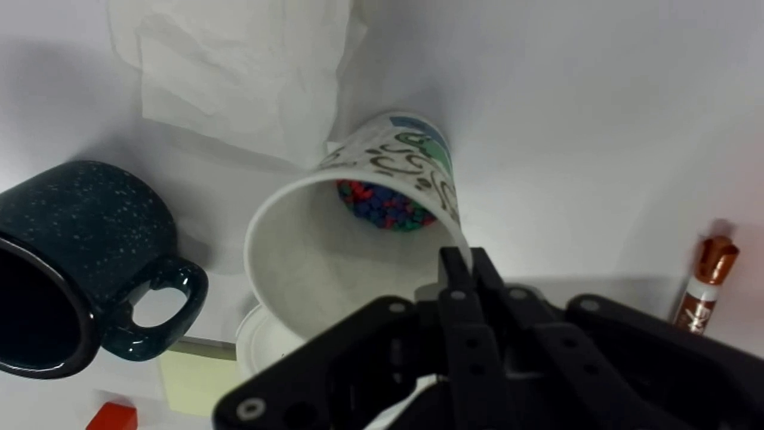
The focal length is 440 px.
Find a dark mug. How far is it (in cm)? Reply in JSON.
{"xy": [90, 233], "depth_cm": 24.4}
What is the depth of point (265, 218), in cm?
16.0
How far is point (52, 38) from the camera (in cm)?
24.0
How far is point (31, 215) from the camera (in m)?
0.23
